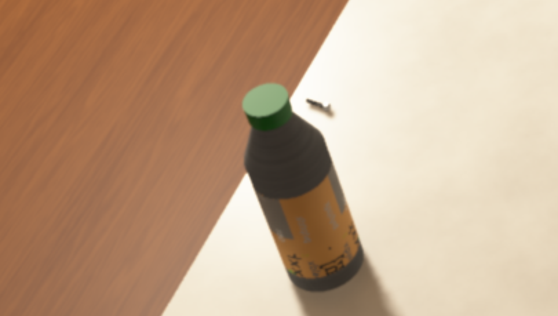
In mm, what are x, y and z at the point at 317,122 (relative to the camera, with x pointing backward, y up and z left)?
(-1310, 27, -29)

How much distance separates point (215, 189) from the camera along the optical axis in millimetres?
2177

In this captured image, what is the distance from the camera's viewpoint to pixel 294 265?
1176 mm

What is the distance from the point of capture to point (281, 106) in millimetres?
1092

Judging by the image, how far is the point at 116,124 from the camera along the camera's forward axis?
231.6cm

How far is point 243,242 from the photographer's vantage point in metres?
1.24

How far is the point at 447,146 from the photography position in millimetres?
1254

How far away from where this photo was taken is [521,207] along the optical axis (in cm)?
119.2

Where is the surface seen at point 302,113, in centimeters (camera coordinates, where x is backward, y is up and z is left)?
(-132.1, 3.4, -1.8)

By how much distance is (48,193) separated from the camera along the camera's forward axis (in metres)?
2.25

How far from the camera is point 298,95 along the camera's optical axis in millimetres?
1336
